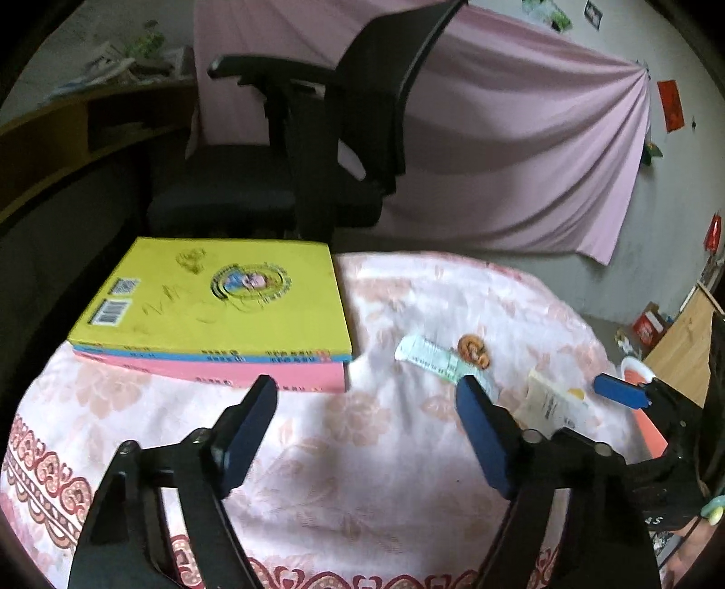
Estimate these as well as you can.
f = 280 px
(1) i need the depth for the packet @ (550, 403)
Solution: approximately 171 millimetres
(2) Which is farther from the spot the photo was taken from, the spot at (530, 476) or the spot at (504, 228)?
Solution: the spot at (504, 228)
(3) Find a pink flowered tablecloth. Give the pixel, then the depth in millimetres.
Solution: (398, 490), 114 millimetres
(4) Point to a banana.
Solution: banana not found
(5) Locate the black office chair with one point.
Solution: (317, 159)
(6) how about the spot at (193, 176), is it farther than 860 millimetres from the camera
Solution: no
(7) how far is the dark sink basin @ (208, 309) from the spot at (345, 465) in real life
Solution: not found
